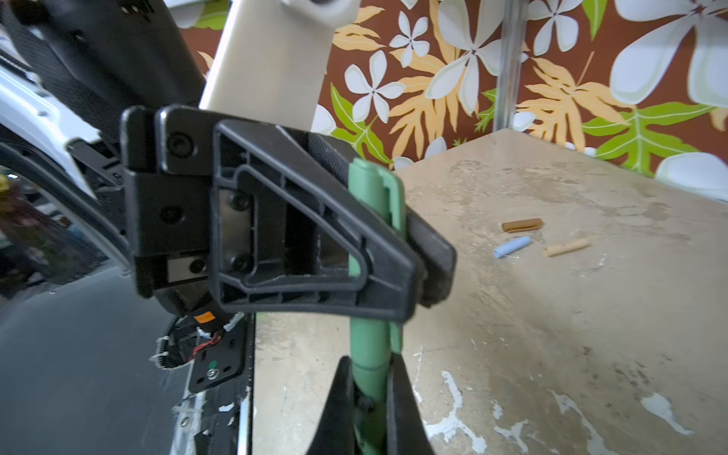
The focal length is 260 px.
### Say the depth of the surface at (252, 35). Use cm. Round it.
10 centimetres

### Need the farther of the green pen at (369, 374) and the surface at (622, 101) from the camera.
the surface at (622, 101)

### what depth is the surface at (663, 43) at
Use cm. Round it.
41 centimetres

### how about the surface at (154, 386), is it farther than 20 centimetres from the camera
yes

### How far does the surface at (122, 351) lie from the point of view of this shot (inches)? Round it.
16 inches

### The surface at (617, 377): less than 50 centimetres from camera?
yes

